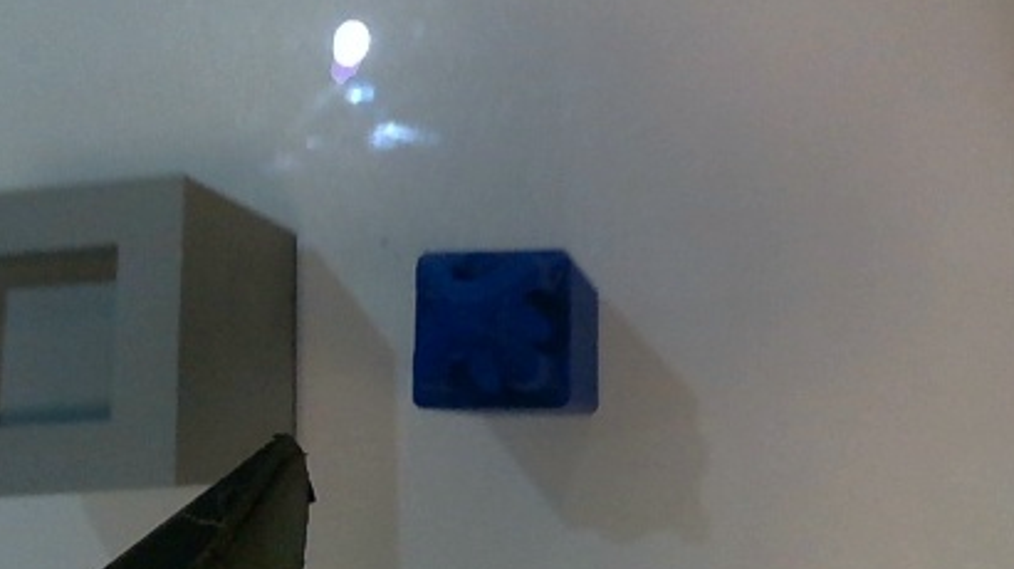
### To pick up the small deep-blue plastic block seen at (503, 327), how wide is it across, in cm? Format: JSON
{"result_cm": 4.4}

### depth from camera for the small deep-blue plastic block seen at (503, 327)
[cm] Format: JSON
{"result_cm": 27.8}

